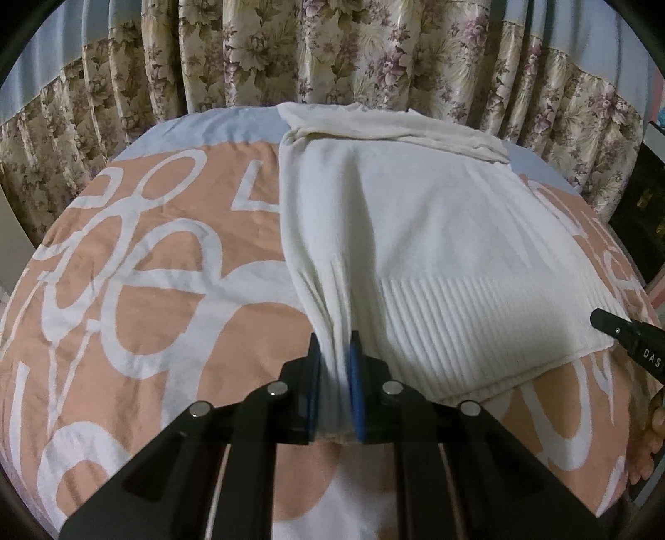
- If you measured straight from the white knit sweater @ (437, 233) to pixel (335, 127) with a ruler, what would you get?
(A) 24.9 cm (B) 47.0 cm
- (A) 24.9 cm
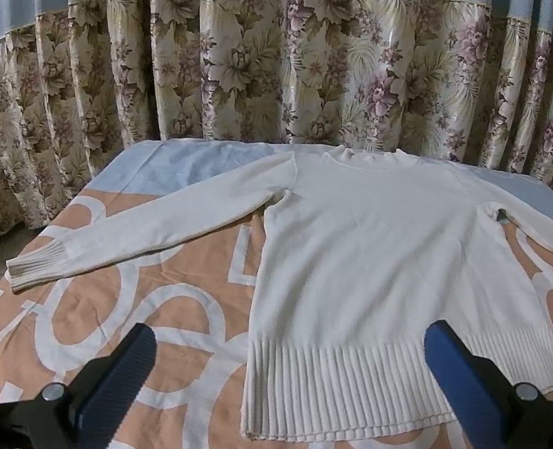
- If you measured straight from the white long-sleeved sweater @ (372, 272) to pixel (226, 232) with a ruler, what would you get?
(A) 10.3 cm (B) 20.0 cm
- (B) 20.0 cm
